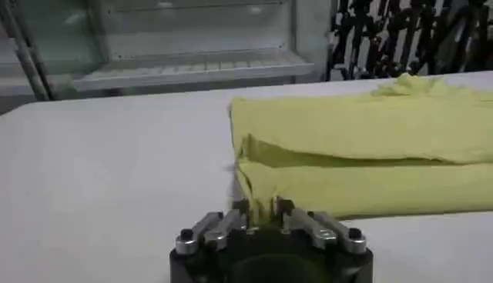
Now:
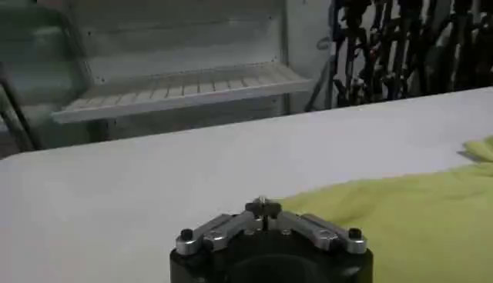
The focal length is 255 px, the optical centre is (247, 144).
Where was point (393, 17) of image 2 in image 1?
[402, 6]
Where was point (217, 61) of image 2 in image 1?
[227, 44]
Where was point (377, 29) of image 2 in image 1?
[381, 16]
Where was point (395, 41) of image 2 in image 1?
[404, 30]
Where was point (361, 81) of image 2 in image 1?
[364, 70]
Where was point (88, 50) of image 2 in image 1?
[108, 28]
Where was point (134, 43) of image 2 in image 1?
[150, 23]
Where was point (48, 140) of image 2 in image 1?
hidden
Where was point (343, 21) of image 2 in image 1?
[351, 9]
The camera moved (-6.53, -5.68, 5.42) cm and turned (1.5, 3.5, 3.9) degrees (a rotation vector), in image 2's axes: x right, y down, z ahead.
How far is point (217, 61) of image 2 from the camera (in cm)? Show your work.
Same point in image 1: (227, 44)
Lens distortion: small
With the camera's turn undone = (227, 44) rotated by (-1.5, -3.5, -3.9) degrees = (205, 53)
Shift in x = 205 − 217 = -12 px
Pixels from centre = 205 − 247 = -42 px
Depth = (focal length × move right − pixels from centre × move ahead) / shift = (255 × (-6.53) − (-42) × 5.42) / (-12) = (-1665.15 − (-227.64)) / (-12) = -1437.51 / (-12) = 119.8 cm
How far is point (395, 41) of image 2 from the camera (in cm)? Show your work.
Same point in image 1: (404, 30)
Lens distortion: small
With the camera's turn undone = (404, 30) rotated by (-1.5, -3.5, -3.9) degrees = (374, 32)
Shift in x = 374 − 395 = -21 px
Pixels from centre = 374 − 247 = 127 px
Depth = (focal length × move right − pixels from centre × move ahead) / shift = (255 × (-6.53) − 127 × 5.42) / (-21) = (-1665.15 − 688.34) / (-21) = -2353.49 / (-21) = 112.1 cm
